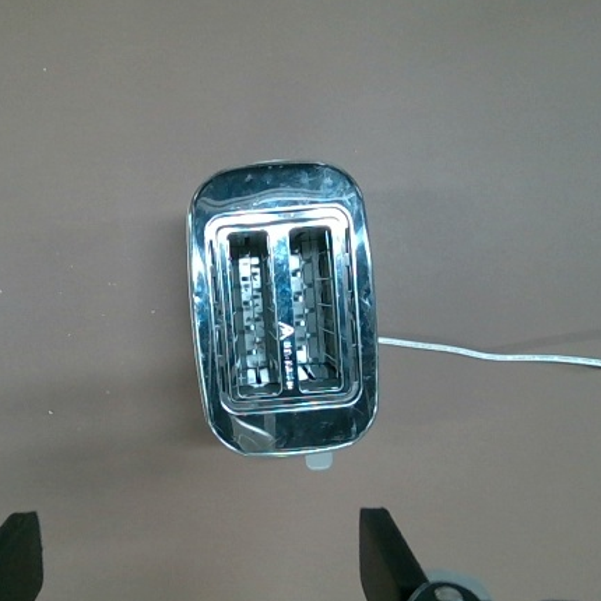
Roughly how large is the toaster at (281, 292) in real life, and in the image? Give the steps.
Actual size: about 24.7 cm
Endpoints: (269, 162), (296, 453)
Size in pixels = sqrt((296 - 269)^2 + (453 - 162)^2) = 292 px
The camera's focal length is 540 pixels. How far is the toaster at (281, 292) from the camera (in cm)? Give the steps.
Distance = focal length * actual size / size in pixels = 540 * 24.7 / 292 = 45.7 cm
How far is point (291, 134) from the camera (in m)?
0.623
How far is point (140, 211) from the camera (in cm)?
62.9
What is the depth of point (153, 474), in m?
0.648
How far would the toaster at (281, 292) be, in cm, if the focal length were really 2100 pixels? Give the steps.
Distance = focal length * actual size / size in pixels = 2100 * 24.7 / 292 = 177.6 cm
